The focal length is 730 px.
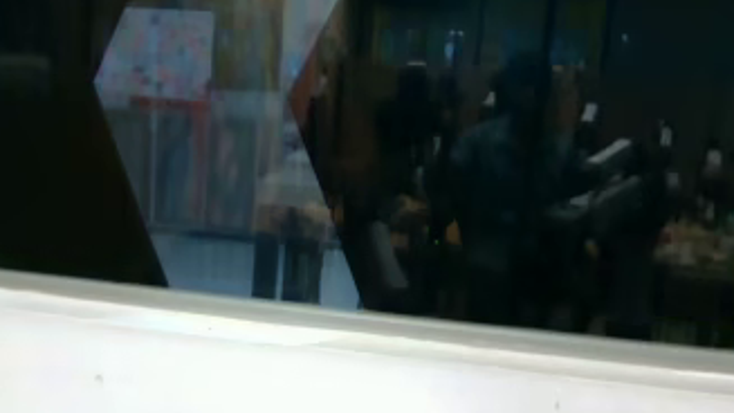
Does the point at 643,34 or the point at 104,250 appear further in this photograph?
the point at 104,250

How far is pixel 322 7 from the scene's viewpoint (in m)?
0.683

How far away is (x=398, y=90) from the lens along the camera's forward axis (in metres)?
0.691

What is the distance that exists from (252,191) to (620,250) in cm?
35.2

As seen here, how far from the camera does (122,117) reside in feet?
2.361

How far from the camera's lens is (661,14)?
66.1 cm

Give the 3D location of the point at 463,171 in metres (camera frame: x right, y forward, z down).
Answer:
(0.088, 0.699, -0.032)

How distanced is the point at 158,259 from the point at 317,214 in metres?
0.176

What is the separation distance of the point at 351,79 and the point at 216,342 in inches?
11.47

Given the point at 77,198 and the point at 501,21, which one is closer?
the point at 501,21

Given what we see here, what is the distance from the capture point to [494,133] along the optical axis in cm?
69.0

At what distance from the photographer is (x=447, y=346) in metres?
0.711

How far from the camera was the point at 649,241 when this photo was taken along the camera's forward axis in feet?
2.285

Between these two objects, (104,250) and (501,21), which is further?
(104,250)

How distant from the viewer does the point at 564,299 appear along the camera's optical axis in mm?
713

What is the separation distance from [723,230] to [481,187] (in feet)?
0.709

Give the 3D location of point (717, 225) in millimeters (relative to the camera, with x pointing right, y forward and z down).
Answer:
(311, 689, 18)

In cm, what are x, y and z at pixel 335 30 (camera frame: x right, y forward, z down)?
(-3.1, 68.5, -16.4)

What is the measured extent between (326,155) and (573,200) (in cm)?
23.3

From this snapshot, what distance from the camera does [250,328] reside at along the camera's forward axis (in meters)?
0.719

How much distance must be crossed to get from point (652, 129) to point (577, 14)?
12.1 centimetres
